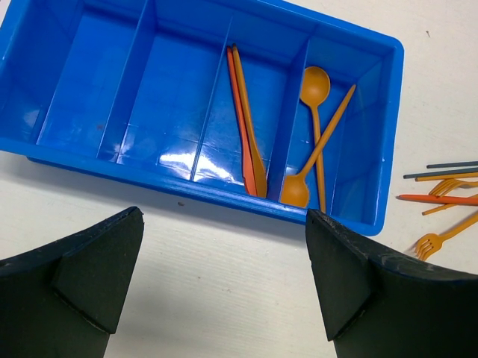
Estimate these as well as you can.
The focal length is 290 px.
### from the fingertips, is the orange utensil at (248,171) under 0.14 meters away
No.

